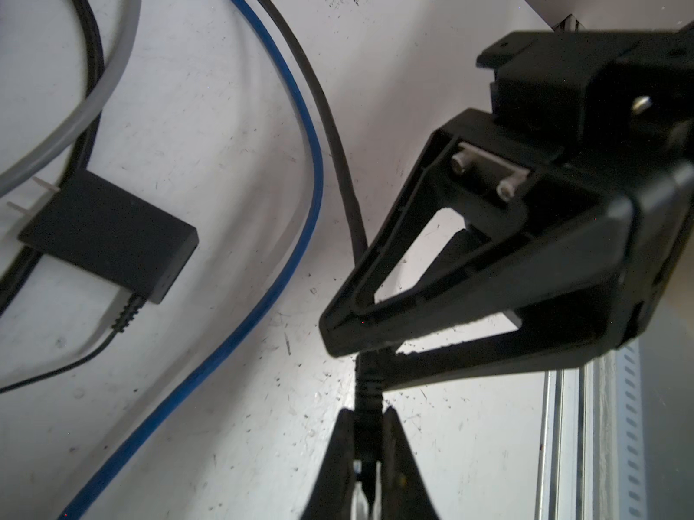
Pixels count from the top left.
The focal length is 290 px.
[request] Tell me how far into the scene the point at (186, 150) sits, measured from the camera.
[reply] About 170 millimetres.
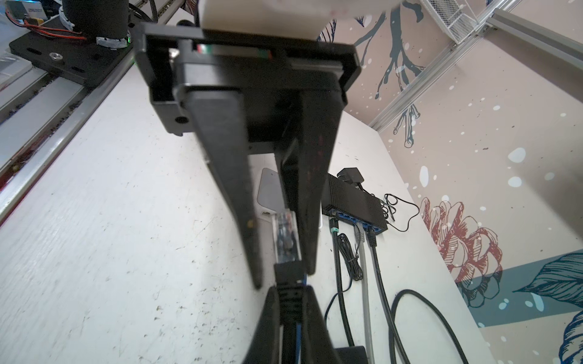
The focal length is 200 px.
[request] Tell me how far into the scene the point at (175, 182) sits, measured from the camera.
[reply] About 236 millimetres.
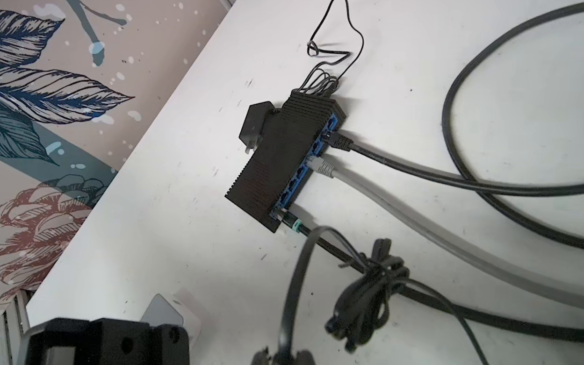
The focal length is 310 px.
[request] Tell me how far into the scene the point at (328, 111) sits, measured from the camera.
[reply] About 325 millimetres.
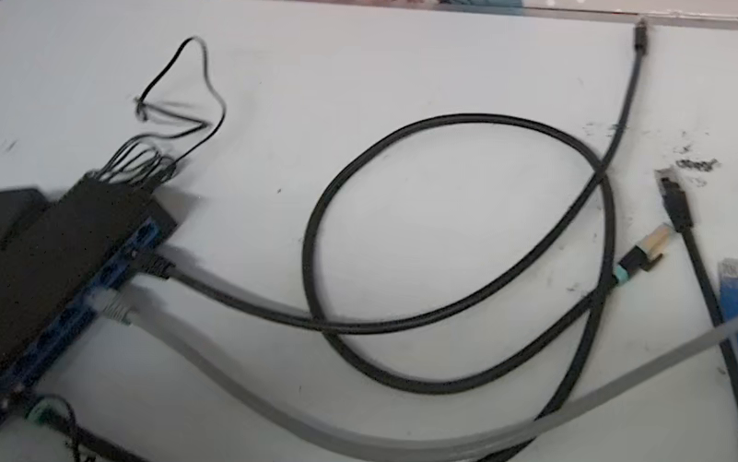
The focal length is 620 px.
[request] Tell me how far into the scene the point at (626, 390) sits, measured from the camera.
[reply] About 293 millimetres.
